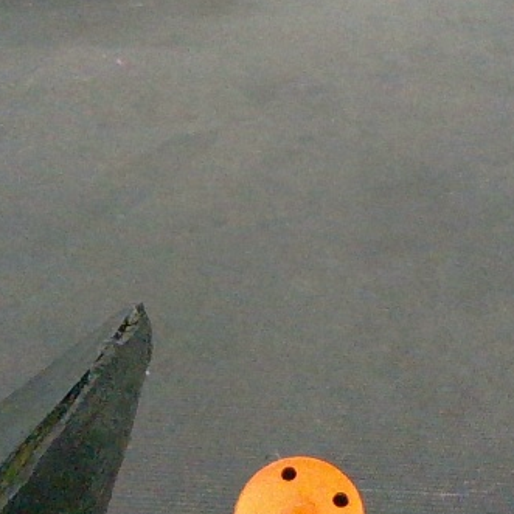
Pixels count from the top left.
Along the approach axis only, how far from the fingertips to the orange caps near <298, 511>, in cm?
5.8 centimeters
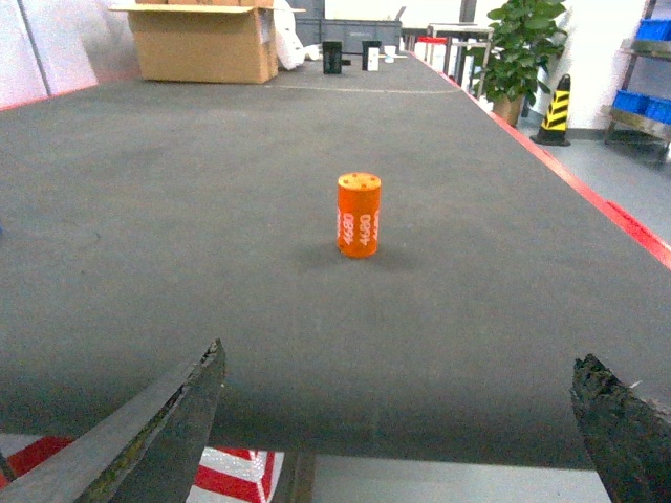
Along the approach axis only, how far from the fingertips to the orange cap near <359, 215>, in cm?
32.5 centimeters
